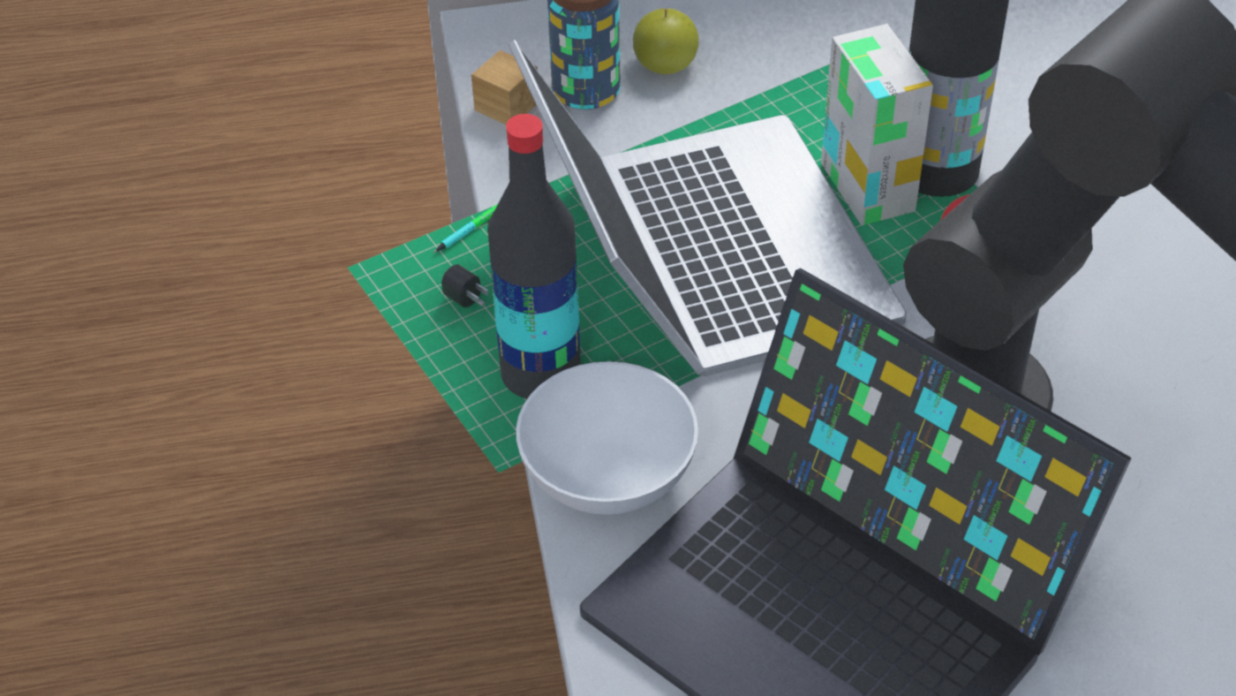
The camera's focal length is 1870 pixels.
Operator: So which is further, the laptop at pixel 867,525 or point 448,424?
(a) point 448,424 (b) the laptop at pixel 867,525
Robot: (a)
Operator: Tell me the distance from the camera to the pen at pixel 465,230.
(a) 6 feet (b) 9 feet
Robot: (a)
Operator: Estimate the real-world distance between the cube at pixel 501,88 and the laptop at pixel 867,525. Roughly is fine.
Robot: 2 feet
